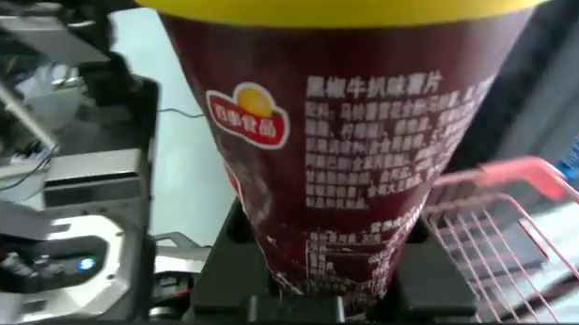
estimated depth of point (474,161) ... 40.3 centimeters
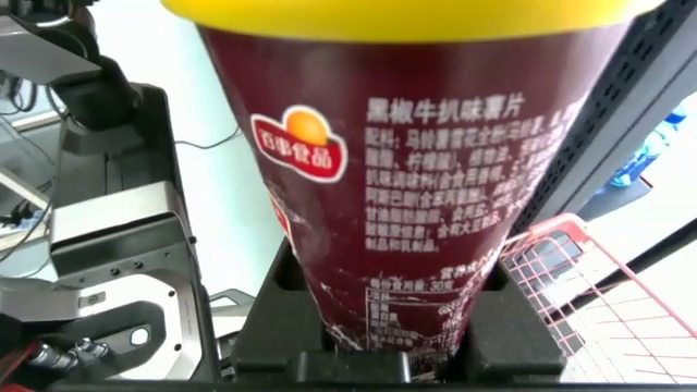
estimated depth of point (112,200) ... 43.5 centimeters
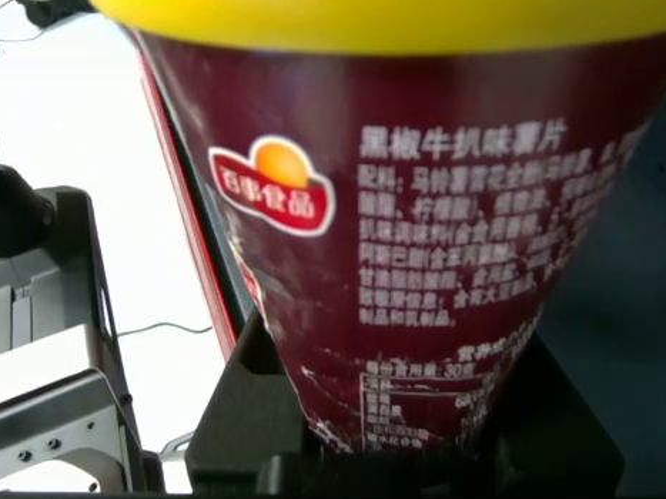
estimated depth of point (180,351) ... 128.0 centimeters
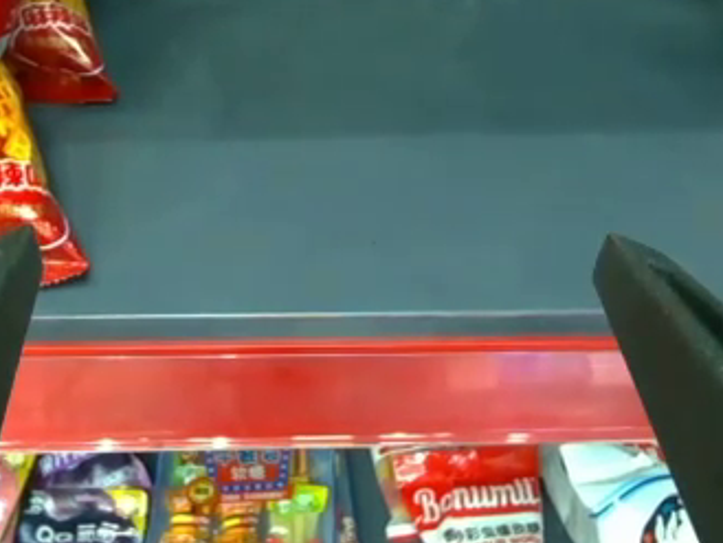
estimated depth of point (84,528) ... 50.4 centimeters
